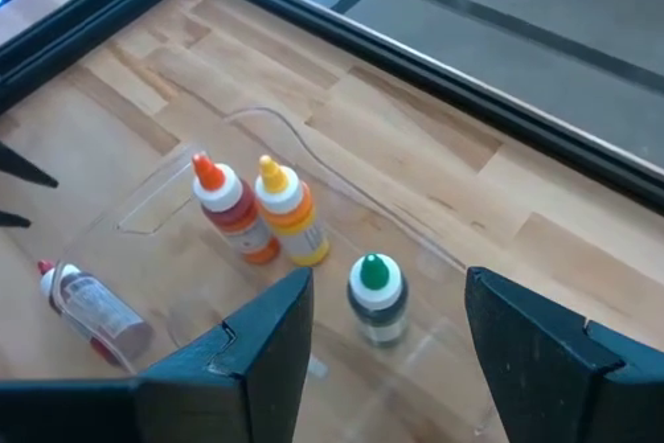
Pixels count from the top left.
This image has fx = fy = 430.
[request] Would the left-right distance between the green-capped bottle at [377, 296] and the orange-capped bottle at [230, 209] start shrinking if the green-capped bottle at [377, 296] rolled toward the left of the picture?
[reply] Yes.
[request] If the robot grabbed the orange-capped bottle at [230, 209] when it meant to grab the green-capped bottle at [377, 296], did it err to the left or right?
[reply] Left.
